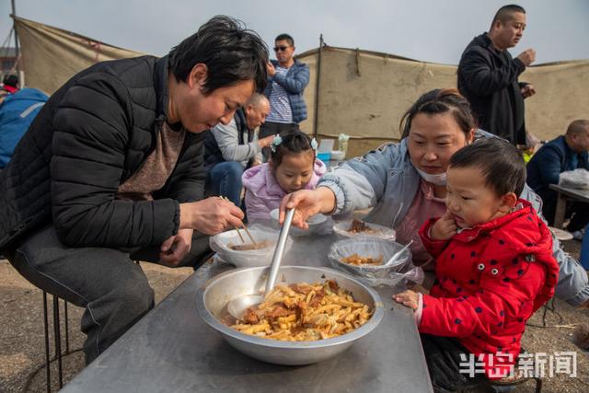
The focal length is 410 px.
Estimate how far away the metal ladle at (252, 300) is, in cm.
130.9
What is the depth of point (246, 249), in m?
1.619
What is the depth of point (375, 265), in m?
1.595
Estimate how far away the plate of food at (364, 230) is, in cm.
206.4
